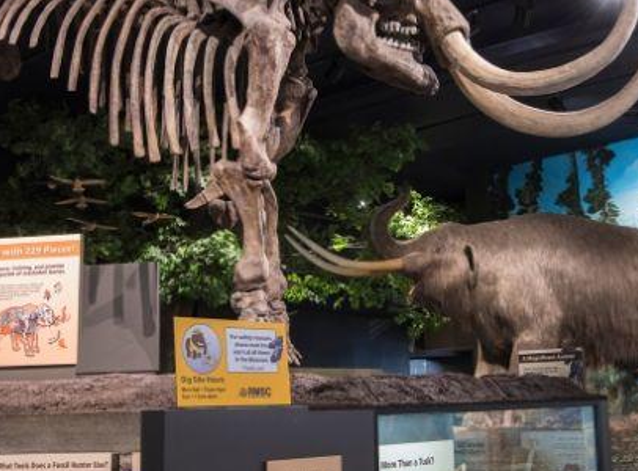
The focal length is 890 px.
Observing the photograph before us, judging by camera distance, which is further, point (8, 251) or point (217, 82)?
point (217, 82)

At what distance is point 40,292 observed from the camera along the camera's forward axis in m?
3.61

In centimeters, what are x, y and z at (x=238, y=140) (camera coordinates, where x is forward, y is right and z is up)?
(368, -34, 39)

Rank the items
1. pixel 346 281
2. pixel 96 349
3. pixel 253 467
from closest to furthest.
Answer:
pixel 253 467 < pixel 96 349 < pixel 346 281

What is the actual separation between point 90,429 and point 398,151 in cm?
464

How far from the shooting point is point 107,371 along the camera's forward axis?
357 centimetres

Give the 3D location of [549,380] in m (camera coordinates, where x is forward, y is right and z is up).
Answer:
(3.79, 0.97, -0.61)

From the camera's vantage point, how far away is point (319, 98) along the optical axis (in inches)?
303

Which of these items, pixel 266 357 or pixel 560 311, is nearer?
pixel 266 357

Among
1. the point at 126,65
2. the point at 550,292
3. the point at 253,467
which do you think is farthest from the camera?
the point at 550,292

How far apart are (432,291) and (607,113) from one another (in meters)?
3.41

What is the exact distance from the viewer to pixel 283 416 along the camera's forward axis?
2.43 metres

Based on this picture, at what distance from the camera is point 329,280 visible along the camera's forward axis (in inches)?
303

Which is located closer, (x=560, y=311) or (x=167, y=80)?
(x=167, y=80)

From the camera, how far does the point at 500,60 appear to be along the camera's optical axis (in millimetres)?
6476

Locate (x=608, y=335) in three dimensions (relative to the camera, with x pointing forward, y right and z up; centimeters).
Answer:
(661, 212, -73)

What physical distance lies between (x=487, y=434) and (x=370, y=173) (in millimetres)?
4451

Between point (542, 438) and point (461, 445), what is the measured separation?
1.84 ft

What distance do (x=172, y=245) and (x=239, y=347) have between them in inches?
179

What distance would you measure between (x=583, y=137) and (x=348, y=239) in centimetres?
241

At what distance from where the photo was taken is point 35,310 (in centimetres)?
361

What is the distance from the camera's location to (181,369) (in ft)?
7.44

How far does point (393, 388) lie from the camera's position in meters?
2.92
